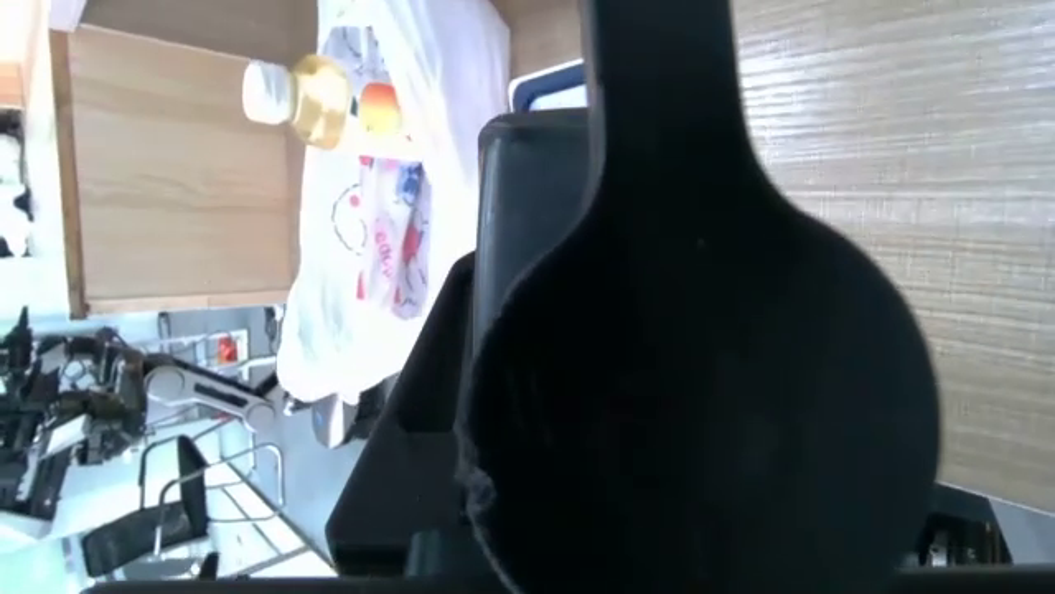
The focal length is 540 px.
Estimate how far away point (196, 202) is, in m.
0.729
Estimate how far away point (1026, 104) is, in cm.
22.5
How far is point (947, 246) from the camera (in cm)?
24.6
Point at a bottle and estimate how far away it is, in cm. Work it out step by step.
Position in the image: (305, 98)
Endpoints: (320, 148), (345, 73)
Span in the image = sqrt((345 - 320)^2 + (148 - 73)^2) = 79 px
Real span: about 5.7 cm
Distance from the camera = focal length * real span / span in the image = 540 * 5.7 / 79 = 39.0 cm
